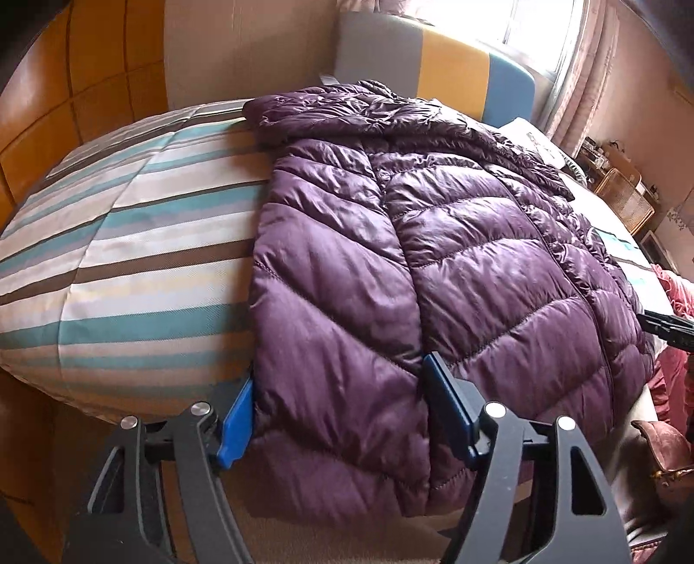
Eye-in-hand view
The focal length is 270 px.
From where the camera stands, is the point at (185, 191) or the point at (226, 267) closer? The point at (226, 267).
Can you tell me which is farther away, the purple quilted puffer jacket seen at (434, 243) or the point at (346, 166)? The point at (346, 166).
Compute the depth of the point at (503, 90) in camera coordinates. 910 millimeters.
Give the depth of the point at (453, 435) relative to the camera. 76 millimeters.
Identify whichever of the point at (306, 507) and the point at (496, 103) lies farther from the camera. The point at (496, 103).
